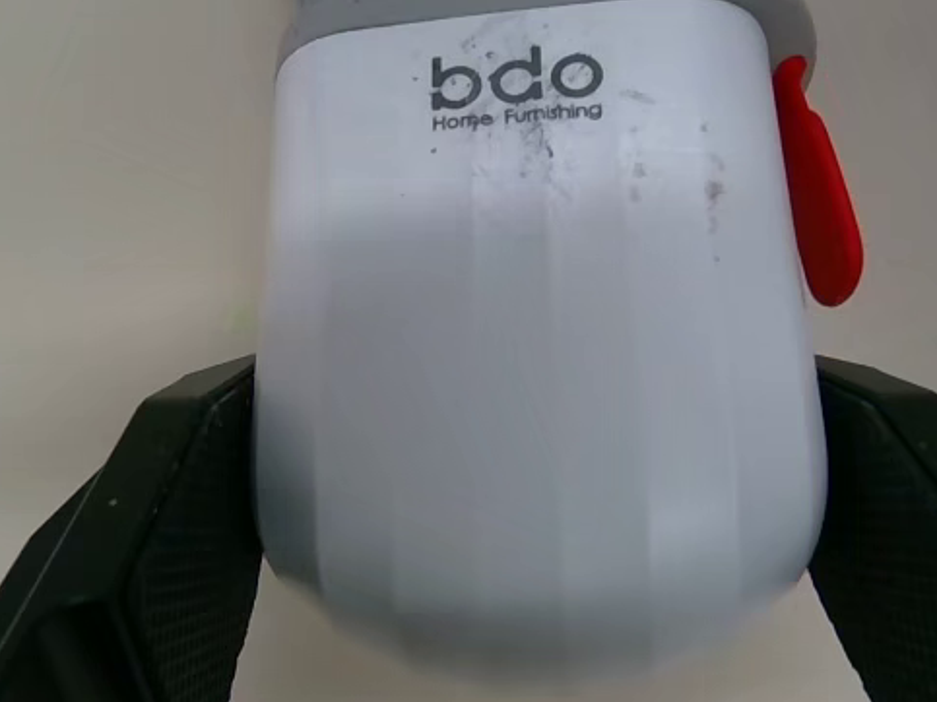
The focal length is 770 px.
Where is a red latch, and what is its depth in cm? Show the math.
Position in the image: (829, 235)
Edge pixels: (793, 59), (842, 302)
Size in the image = sqrt((842 - 793)^2 + (302 - 59)^2) = 248 px
True size: about 3.2 cm
Depth = focal length * true size / size in the image = 770 * 3.2 / 248 = 9.9 cm
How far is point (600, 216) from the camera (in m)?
0.079
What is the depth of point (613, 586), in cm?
6.8
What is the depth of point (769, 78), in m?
0.089
